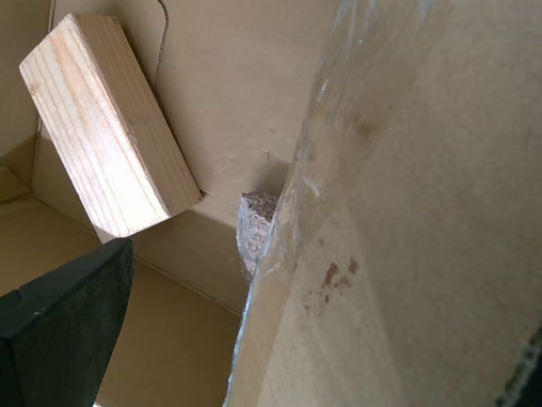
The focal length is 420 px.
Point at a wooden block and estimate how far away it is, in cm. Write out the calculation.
Position in the image: (92, 94)
Edges: (58, 24), (153, 223)
Apparent size = √((153 − 58)² + (223 − 24)²) = 221 px
True size ≈ 12.3 cm
Depth = focal length × true size ÷ apparent size = 420 × 12.3 ÷ 221 = 23.4 cm
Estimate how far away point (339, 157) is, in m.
0.092
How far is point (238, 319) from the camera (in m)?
0.261
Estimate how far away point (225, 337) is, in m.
0.244
